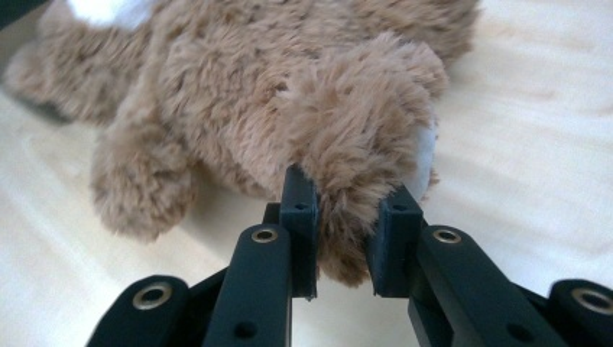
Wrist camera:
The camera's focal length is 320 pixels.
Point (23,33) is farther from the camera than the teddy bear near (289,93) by 31.3 centimetres.
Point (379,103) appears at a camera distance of 9.4 centimetres.
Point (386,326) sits 16.1 centimetres from the camera.
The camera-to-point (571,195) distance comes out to 17.8 centimetres.
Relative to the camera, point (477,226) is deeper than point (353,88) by 7.9 centimetres.
